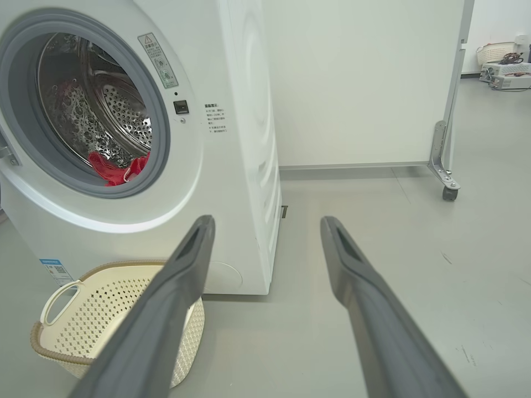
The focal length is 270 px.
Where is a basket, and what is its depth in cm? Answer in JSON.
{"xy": [492, 53], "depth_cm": 232.8}
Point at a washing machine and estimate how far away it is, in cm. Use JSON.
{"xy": [51, 83], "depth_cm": 56.6}
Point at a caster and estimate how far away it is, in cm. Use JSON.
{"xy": [449, 194], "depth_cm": 91.2}
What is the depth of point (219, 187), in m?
0.49
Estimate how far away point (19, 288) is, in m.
0.81
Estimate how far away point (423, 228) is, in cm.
83.2
